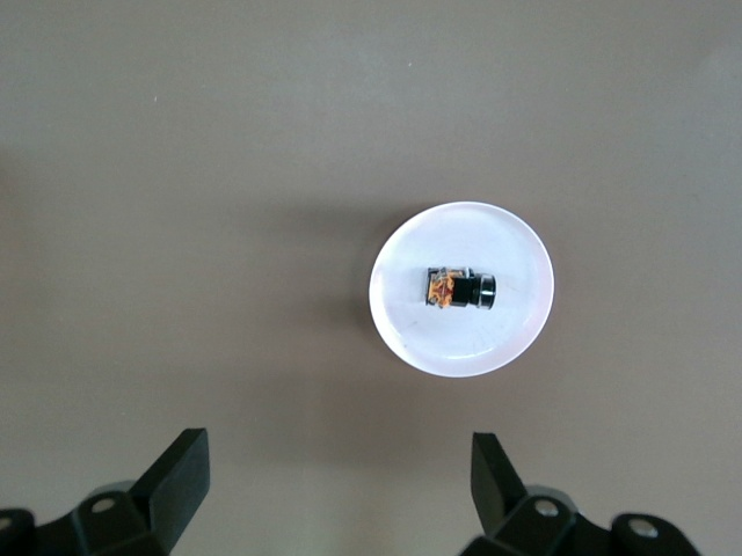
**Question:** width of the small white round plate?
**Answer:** roughly 18.5 cm

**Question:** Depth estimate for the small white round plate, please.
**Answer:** roughly 48.4 cm

